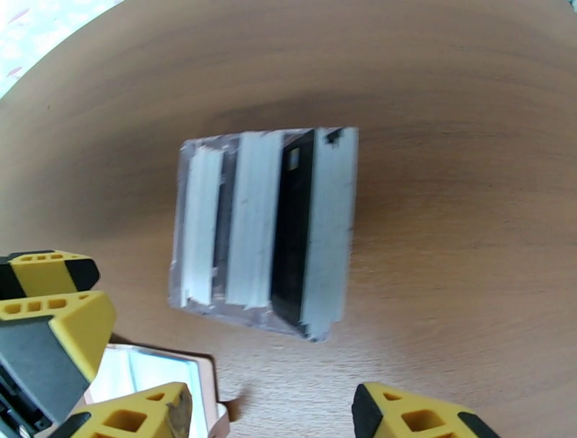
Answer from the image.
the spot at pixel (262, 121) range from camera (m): 0.216
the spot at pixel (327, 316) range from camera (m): 0.137
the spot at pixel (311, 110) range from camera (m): 0.208
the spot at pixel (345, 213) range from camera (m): 0.136
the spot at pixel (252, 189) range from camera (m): 0.153
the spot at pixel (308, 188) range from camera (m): 0.138
